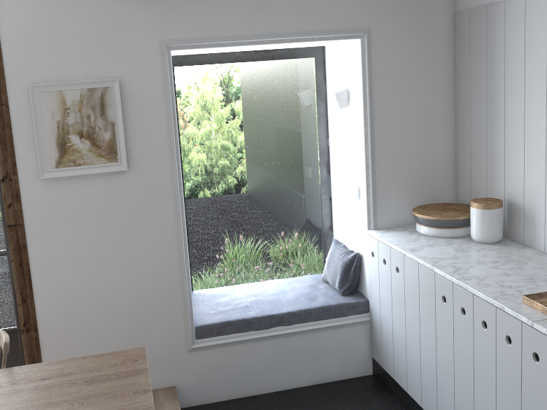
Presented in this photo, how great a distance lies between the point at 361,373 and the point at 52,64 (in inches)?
97.4

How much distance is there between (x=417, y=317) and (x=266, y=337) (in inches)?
35.2

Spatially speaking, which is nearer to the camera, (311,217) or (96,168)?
(96,168)

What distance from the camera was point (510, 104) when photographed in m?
3.11

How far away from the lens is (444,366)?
114 inches

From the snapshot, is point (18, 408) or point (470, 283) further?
point (470, 283)

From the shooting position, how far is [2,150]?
2994 mm

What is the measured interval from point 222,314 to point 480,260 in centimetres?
146

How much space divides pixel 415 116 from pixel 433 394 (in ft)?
4.92

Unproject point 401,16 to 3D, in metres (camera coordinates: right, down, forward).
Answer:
(0.70, -1.04, 3.41)

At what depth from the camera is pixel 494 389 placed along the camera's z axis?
2.52m

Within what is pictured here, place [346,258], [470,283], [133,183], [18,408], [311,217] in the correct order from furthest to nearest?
[311,217] → [346,258] → [133,183] → [470,283] → [18,408]

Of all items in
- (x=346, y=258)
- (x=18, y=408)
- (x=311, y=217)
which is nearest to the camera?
(x=18, y=408)

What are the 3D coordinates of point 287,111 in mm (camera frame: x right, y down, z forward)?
(85, -600, 3958)

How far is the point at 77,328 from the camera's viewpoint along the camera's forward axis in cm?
326

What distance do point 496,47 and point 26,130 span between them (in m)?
2.40

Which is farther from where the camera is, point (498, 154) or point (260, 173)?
point (260, 173)

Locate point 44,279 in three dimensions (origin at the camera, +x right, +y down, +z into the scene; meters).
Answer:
(-1.19, 0.39, 3.17)

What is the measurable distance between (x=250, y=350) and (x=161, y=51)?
1.73m

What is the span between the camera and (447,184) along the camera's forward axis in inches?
145

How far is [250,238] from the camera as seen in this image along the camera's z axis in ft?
13.3

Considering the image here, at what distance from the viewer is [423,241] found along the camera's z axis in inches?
130

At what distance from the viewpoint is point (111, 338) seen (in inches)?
131
